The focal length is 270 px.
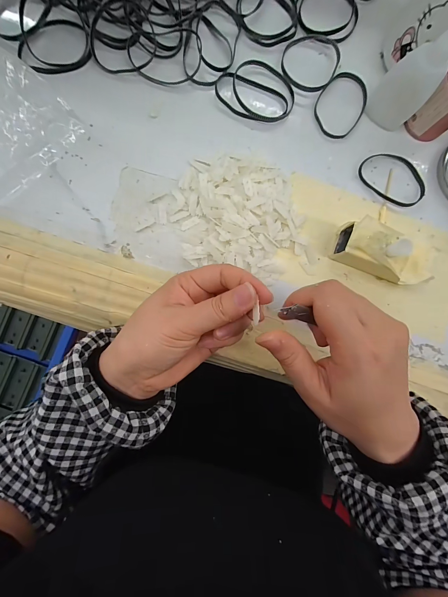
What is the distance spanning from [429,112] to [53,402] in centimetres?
40.6

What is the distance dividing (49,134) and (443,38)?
33.1 cm

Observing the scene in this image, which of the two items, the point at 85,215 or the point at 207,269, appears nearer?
the point at 207,269

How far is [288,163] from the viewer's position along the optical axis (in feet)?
0.886

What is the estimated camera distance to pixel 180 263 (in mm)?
256

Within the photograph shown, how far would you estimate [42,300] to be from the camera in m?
0.247

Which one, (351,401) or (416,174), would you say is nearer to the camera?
(351,401)

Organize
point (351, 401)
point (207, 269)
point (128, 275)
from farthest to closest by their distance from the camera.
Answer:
point (128, 275) → point (207, 269) → point (351, 401)

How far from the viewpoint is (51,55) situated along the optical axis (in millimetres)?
257

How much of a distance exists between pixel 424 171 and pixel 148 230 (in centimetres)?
28.9

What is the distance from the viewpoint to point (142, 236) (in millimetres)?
258

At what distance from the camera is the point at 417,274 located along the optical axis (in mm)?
240

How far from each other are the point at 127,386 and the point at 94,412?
0.027 meters

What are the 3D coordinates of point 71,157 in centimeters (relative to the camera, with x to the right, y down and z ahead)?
(-14.5, -13.4, 25.6)

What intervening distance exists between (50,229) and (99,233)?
0.045 m

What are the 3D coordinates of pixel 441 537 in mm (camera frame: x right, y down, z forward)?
(170, 187, 211)

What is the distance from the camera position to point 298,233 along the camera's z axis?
0.265 m

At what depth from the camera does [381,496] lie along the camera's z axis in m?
0.179

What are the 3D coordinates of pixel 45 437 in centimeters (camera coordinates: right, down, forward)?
(-13.0, 10.1, 19.6)

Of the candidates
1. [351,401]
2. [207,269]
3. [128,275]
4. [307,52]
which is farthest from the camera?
[307,52]

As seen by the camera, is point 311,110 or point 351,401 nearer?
point 351,401

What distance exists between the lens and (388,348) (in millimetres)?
159

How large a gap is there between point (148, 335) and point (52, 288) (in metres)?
0.129
